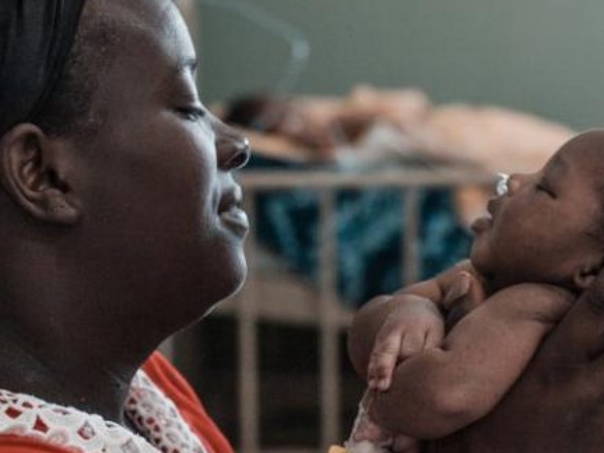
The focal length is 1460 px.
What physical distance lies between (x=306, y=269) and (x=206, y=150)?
8.05ft

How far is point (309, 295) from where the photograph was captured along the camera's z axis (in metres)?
3.69

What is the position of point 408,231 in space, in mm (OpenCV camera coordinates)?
(257, 12, 3531)

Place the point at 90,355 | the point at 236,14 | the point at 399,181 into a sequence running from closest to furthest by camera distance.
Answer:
the point at 90,355 < the point at 399,181 < the point at 236,14

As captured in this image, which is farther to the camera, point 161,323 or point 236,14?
point 236,14

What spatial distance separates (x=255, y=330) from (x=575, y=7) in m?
2.06

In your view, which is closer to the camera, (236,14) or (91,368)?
(91,368)

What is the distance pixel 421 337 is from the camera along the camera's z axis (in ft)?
4.29

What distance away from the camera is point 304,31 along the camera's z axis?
17.5 feet

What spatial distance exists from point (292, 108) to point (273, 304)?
631 millimetres

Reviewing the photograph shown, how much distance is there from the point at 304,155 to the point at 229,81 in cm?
158

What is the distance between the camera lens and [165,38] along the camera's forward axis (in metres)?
1.20

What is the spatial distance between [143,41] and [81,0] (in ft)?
0.20

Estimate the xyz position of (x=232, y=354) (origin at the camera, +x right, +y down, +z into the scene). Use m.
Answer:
(-0.20, 0.38, 4.31)

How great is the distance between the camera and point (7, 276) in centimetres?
118

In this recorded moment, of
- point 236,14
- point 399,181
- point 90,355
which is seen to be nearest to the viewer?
point 90,355

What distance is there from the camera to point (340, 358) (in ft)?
12.8

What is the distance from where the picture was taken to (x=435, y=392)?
124 cm

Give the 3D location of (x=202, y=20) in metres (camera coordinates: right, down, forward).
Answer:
(-0.36, -0.75, 5.32)

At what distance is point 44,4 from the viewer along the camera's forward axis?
111cm

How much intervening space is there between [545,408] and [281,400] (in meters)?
2.97

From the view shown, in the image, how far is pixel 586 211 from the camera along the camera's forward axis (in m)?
1.33

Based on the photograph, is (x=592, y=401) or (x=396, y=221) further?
(x=396, y=221)
